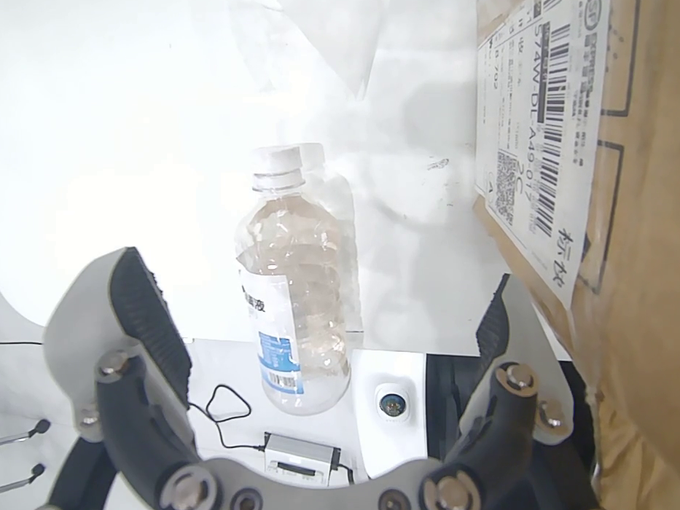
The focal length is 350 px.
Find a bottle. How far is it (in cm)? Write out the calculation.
Position in the image: (288, 240)
Opposite edges: (281, 147), (300, 414)
Size in pixels = √((300 − 281)² + (414 − 147)²) = 268 px
Actual size ≈ 17.6 cm
Distance from the camera = focal length × actual size / size in pixels = 350 × 17.6 / 268 = 23.0 cm
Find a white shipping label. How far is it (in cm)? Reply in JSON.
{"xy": [266, 293], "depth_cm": 20.7}
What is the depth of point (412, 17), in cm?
18.8
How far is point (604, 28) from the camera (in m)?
0.064
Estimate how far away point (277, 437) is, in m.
1.239
